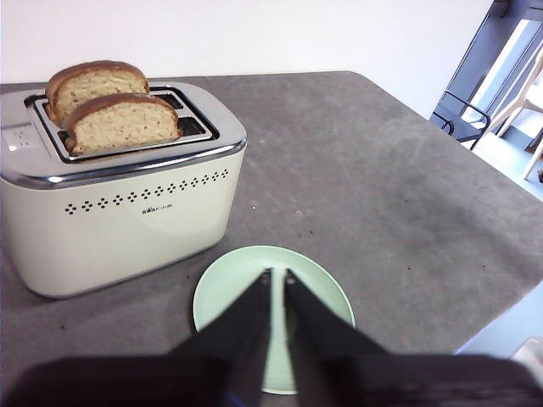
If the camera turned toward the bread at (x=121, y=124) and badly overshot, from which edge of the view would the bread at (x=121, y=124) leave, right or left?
right

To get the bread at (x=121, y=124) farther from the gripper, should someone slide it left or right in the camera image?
left

